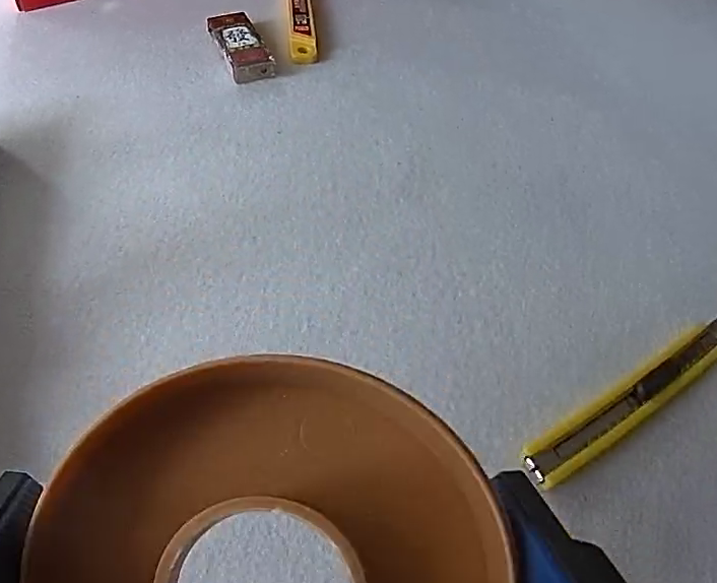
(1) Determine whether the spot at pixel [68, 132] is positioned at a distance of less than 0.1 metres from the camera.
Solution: no
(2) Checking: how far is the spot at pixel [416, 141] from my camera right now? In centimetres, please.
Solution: It's 29.8 centimetres away.
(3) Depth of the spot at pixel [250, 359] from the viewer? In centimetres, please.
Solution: 10.5 centimetres.
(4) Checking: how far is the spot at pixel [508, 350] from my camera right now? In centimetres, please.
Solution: It's roughly 22.8 centimetres from the lens.
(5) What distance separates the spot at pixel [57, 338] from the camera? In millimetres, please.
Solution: Looks like 213 millimetres.
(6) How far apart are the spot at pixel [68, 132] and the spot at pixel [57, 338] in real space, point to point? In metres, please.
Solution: roughly 0.129 metres
